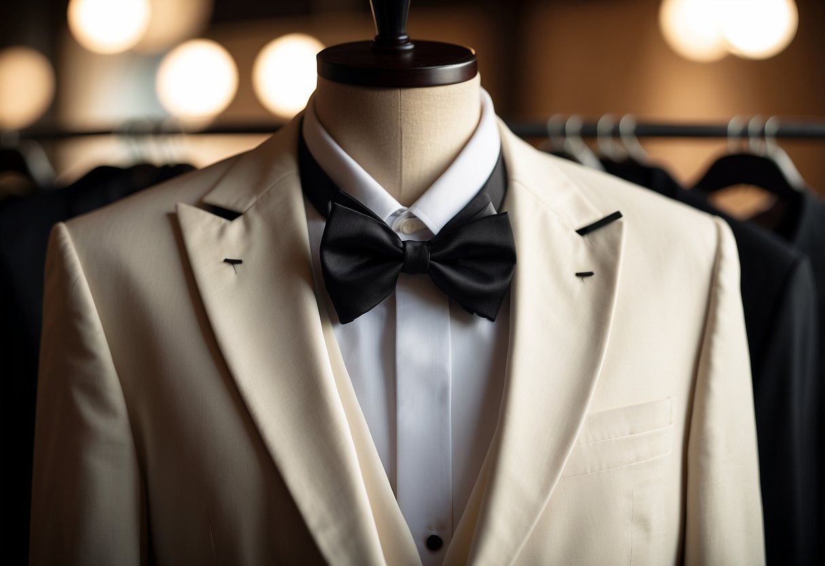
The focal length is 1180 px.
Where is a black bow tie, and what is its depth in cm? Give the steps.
Position in the image: (386, 256)
Opposite edges: (322, 236), (515, 262)
Apparent span = sqrt((515 - 322)^2 + (262 - 236)^2) = 195 px
Physical span ≈ 12.4 cm
Distance = focal length * physical span / apparent span = 1180 * 12.4 / 195 = 75.0 cm
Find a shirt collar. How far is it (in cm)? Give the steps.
Position in the image: (436, 194)
Opposite edges: (318, 164), (490, 173)
Apparent span = sqrt((490 - 318)^2 + (173 - 164)^2) = 172 px
Physical span ≈ 11.4 cm
Distance = focal length * physical span / apparent span = 1180 * 11.4 / 172 = 78.2 cm
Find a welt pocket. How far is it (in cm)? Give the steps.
Position in the image: (621, 437)
Opposite edges: (564, 464), (672, 415)
Apparent span = sqrt((672 - 564)^2 + (464 - 415)^2) = 119 px
Physical span ≈ 7.7 cm
Distance = focal length * physical span / apparent span = 1180 * 7.7 / 119 = 76.4 cm
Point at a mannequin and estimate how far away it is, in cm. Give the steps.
Position in the image: (409, 132)
Opposite edges: (321, 122), (471, 135)
Apparent span = sqrt((471 - 321)^2 + (135 - 122)^2) = 151 px
Physical span ≈ 10.0 cm
Distance = focal length * physical span / apparent span = 1180 * 10.0 / 151 = 78.1 cm
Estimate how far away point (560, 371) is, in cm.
75.8
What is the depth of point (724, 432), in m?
0.79
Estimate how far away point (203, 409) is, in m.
0.74
